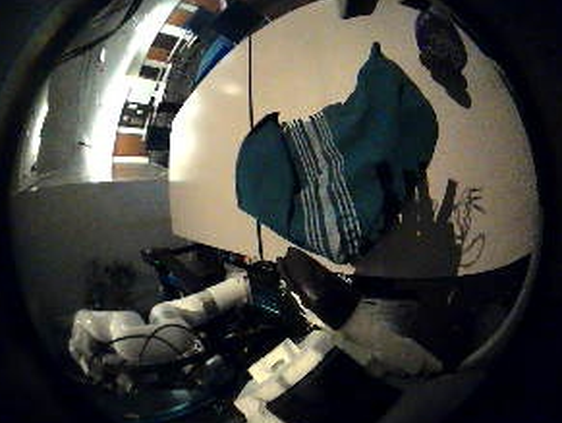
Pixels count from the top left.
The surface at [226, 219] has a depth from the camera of forty-three centimetres.
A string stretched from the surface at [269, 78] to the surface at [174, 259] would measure one hundred six centimetres.
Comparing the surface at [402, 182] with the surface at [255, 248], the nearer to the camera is the surface at [402, 182].
